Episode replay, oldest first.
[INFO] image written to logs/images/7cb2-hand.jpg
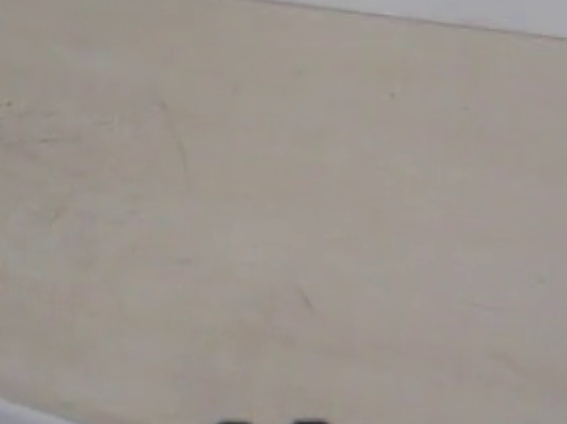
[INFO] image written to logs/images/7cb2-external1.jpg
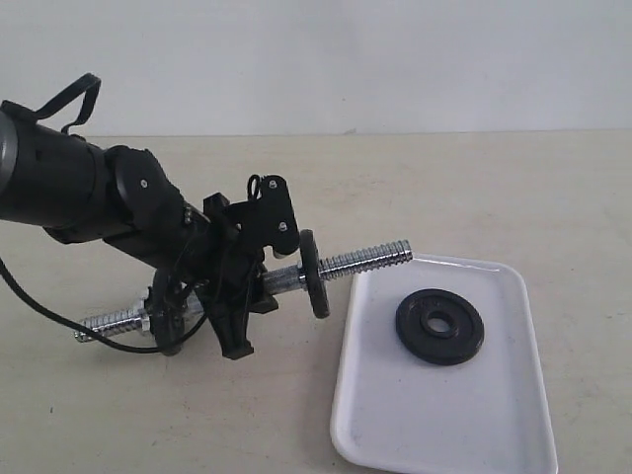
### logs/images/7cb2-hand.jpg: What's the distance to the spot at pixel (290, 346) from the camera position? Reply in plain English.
18.8 in from the camera.

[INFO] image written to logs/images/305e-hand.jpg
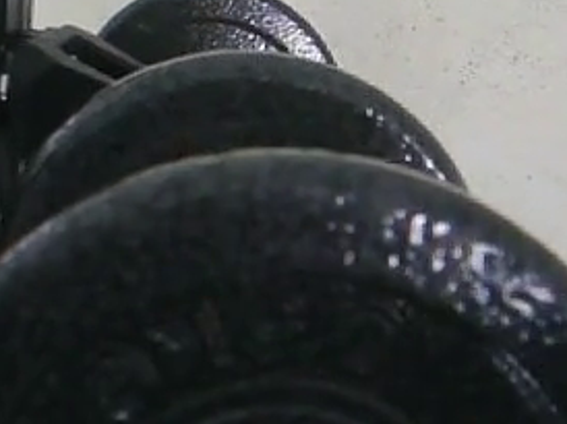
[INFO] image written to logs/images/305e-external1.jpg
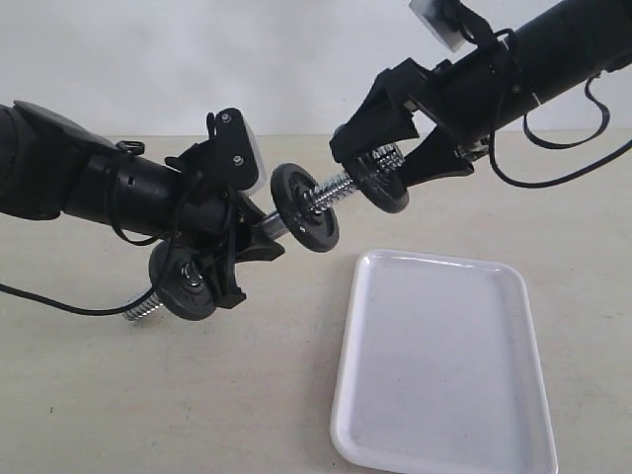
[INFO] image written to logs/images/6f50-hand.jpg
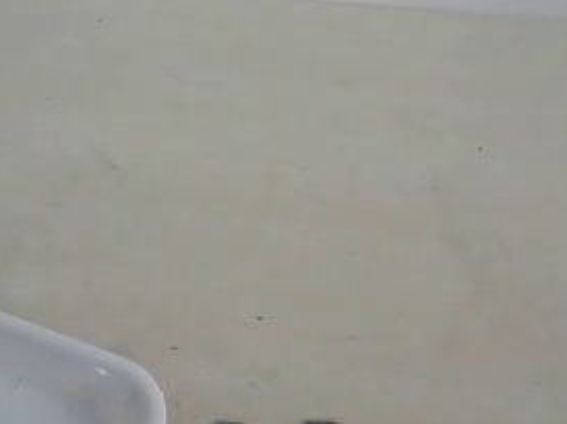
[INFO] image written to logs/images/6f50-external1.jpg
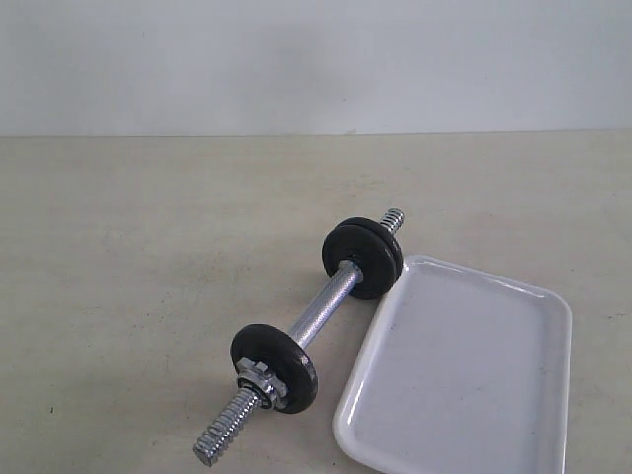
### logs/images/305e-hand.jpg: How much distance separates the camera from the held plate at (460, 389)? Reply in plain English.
About 3.6 in.

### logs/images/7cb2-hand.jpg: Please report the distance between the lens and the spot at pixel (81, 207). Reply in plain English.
The depth is 20.9 in.

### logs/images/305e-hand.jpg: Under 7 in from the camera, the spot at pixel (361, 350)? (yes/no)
Yes.

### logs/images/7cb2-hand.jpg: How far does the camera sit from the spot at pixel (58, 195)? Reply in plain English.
The camera is 21.1 in from the spot at pixel (58, 195).

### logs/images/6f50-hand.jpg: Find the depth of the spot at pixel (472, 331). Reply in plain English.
Its depth is about 15.7 in.

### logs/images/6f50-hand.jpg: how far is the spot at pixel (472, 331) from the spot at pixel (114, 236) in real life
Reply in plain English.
Straight line: 6.0 in.

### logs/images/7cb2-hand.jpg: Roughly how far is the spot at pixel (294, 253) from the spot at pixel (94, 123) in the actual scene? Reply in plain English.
Best guess: 5.7 in.

